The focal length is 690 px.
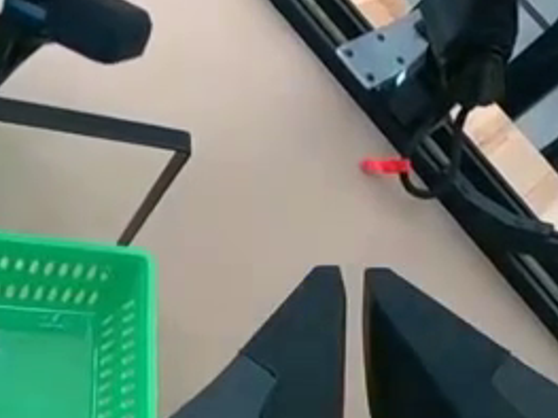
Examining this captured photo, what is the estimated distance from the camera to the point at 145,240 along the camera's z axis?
47.7 centimetres

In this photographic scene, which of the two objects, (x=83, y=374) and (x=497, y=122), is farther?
(x=497, y=122)

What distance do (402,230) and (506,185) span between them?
0.141 metres

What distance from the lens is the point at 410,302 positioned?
90 millimetres

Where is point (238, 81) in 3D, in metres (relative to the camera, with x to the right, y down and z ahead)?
(-0.034, -0.110, 0.588)

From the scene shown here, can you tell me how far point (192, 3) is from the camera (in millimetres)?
606

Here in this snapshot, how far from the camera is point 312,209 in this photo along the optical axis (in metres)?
0.560

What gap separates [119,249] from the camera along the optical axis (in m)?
0.360

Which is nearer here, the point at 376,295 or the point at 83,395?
the point at 376,295

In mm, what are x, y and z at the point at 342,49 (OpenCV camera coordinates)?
(60, -151, 643)

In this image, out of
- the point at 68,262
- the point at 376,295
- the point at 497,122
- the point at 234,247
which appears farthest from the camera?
the point at 497,122

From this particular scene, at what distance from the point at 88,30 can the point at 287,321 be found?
29.2 centimetres

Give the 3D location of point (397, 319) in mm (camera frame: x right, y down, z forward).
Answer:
(15, 14, 85)

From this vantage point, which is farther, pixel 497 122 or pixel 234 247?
pixel 497 122

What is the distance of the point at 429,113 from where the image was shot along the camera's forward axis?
61.8 centimetres

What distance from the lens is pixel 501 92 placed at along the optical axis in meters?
0.573

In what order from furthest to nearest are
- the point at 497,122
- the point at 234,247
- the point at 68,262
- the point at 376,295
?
the point at 497,122, the point at 234,247, the point at 68,262, the point at 376,295

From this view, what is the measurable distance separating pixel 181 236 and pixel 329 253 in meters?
0.123

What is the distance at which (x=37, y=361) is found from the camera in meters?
0.385

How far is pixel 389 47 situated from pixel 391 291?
601 millimetres

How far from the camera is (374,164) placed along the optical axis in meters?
0.608

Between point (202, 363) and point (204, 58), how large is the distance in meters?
0.262

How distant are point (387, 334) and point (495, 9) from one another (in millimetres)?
480
